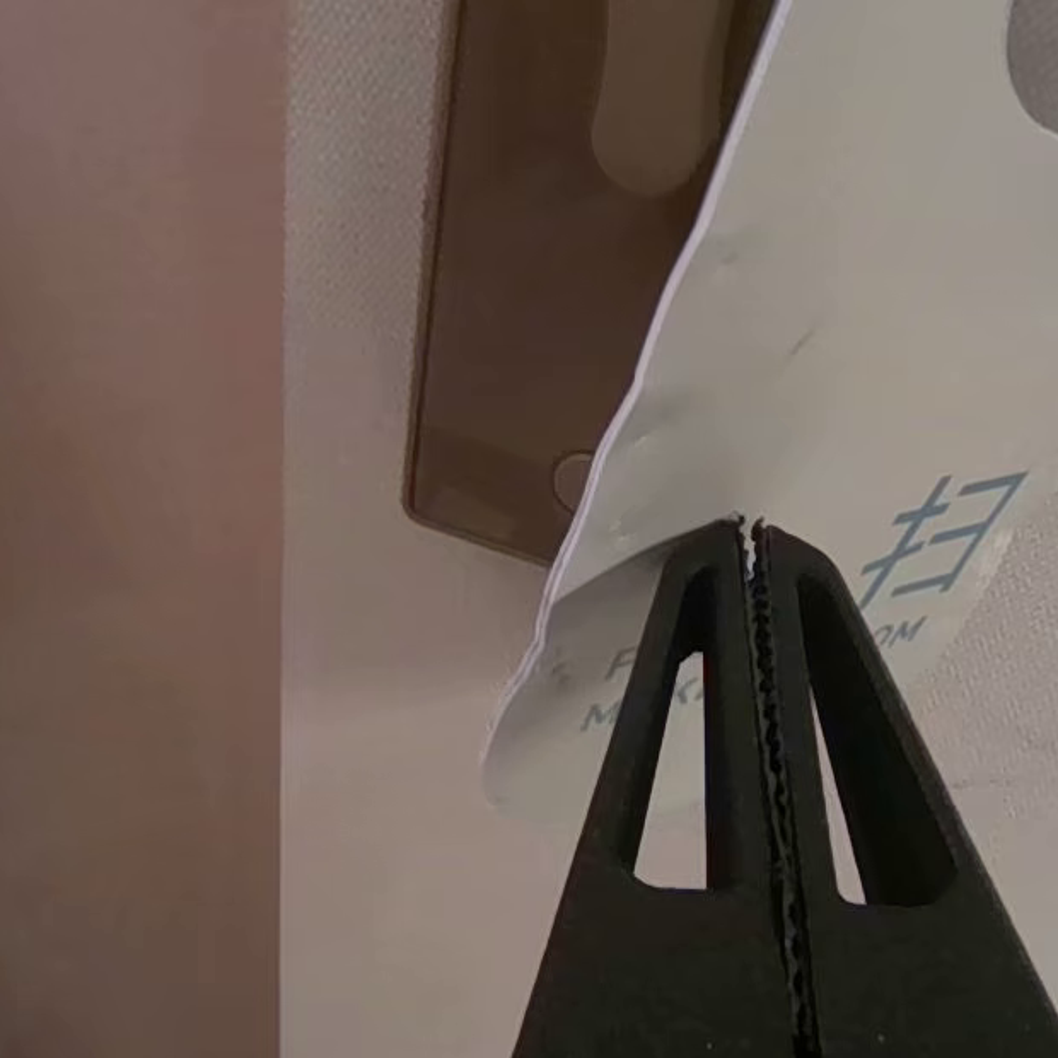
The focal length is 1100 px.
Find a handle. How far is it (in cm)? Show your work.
Position in the image: (652, 103)
Opposite edges: (598, 88), (715, 101)
Size in the image = √((715 − 598)² + (101 − 88)²) = 118 px
Physical size ≈ 1.8 cm
Distance = focal length × physical size ÷ size in the image = 1100 × 1.8 ÷ 118 = 16.8 cm
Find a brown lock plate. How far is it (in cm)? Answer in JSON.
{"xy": [516, 343], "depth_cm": 19.4}
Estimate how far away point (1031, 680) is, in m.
0.229
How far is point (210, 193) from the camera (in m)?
0.341
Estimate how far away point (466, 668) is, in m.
0.270
